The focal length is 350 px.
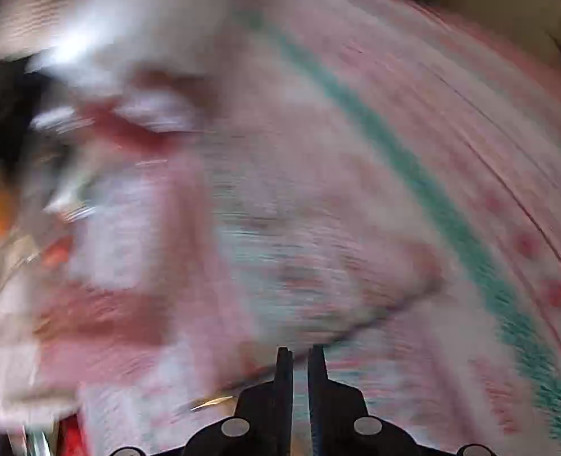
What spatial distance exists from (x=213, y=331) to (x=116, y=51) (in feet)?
0.974

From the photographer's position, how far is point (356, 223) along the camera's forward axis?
0.211 meters

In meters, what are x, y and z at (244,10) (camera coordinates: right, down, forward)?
(-0.046, -0.264, 0.362)

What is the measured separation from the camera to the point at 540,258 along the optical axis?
13.3cm

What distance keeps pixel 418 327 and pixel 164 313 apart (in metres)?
0.233

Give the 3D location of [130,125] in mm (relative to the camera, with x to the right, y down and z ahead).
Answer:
(-160, -113, 340)

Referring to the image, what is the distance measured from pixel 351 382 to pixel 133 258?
29.5cm

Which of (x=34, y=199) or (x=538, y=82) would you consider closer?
(x=538, y=82)

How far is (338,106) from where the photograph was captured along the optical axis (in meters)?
0.251

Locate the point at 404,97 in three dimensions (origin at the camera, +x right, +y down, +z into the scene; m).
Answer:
(0.083, -0.091, 0.217)

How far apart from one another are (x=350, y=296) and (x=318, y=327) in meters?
0.028

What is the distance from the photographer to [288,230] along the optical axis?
0.800 ft

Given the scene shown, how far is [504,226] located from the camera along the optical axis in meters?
0.151

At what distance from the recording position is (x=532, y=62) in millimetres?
162

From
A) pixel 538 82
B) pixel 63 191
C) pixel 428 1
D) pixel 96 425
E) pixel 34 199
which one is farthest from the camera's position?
pixel 428 1

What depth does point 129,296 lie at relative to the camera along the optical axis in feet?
0.991

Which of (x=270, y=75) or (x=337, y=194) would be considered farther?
(x=270, y=75)

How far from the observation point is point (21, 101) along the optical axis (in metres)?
0.452

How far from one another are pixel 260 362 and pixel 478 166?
7.26 inches

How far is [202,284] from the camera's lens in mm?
285

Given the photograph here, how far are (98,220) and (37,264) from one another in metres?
0.229

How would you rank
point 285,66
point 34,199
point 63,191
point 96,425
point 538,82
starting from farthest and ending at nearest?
point 34,199 → point 63,191 → point 96,425 → point 285,66 → point 538,82

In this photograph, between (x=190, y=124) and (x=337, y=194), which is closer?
(x=337, y=194)
